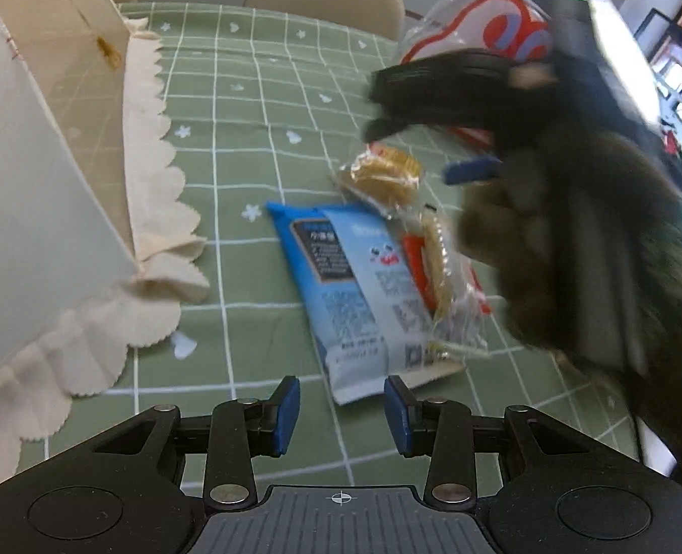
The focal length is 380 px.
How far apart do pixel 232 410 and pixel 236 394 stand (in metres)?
0.095

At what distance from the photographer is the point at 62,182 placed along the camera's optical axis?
135 mm

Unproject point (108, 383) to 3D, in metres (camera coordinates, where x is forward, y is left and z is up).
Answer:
(0.155, 0.115, -0.051)

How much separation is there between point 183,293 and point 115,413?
0.077 meters

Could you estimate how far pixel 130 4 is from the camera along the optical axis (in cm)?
36.5

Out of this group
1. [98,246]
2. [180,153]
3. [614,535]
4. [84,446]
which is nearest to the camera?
[614,535]

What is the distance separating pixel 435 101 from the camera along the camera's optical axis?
0.579 feet

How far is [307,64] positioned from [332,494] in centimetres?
49.7

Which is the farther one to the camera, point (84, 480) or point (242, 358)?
point (242, 358)

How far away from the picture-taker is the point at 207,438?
0.085 metres

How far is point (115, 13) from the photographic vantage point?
31.6 centimetres

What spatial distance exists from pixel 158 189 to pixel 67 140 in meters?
0.113

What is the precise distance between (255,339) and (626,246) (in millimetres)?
180

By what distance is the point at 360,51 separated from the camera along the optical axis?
0.515m

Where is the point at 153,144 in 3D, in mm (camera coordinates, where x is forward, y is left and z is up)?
(258, 147, 106)

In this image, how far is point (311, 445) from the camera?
174 mm

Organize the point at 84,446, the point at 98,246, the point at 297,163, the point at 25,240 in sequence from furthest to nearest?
the point at 297,163 → the point at 98,246 → the point at 25,240 → the point at 84,446

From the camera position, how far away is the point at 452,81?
0.157 metres

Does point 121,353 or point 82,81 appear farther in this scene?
point 82,81

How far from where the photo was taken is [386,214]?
0.276 metres

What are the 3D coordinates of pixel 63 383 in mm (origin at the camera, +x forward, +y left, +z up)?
(142, 135, -50)

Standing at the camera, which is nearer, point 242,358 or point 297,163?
point 242,358

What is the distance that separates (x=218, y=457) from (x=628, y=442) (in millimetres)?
370
